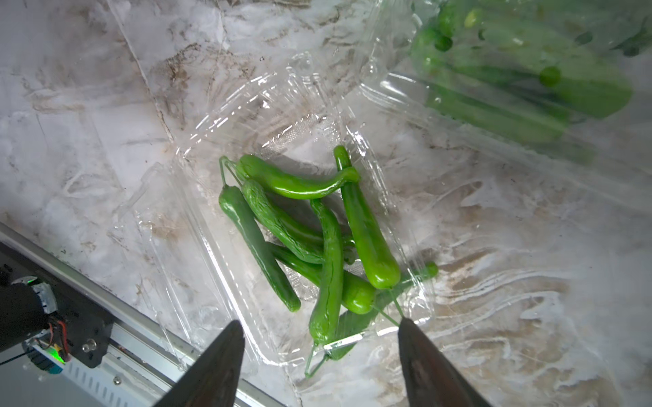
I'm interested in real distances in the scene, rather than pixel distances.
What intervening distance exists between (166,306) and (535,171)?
35.8cm

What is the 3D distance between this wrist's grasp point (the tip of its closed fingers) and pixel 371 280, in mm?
63

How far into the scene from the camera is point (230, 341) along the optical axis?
0.269ft

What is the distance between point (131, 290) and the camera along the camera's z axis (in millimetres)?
259

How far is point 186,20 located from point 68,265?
0.298 metres

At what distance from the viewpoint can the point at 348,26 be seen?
18.0 centimetres

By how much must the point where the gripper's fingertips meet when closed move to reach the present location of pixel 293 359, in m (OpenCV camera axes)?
(-0.028, 0.093, 0.129)

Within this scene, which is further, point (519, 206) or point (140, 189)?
point (140, 189)

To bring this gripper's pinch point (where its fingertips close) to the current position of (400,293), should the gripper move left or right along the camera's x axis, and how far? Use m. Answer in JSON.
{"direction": "right", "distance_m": 0.065}

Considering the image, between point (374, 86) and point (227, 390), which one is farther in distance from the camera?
point (374, 86)

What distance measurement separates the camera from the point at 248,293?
0.743 feet

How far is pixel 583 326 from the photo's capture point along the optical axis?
16.9cm

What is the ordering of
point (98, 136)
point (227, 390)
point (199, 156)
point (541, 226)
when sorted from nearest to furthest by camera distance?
1. point (227, 390)
2. point (541, 226)
3. point (199, 156)
4. point (98, 136)

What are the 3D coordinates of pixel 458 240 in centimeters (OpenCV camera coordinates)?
(10.8, 2.8, 18.1)

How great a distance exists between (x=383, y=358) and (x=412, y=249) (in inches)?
3.83

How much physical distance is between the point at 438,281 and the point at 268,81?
213mm

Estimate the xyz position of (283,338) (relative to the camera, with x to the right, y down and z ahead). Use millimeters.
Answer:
(-37, 125, 224)

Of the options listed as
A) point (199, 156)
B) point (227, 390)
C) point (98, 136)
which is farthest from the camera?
point (98, 136)

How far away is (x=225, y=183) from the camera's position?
0.711 feet

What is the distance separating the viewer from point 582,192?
0.160 meters

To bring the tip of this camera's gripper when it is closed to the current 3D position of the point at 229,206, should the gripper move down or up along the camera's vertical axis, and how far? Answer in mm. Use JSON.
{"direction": "up", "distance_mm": 47}

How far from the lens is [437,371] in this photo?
0.067m

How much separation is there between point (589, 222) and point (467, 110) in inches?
4.42

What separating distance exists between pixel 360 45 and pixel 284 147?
9.7 cm

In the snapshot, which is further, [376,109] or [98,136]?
[98,136]

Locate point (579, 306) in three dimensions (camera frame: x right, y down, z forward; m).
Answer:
(0.190, 0.072, 0.168)

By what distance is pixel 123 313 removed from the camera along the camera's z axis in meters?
0.265
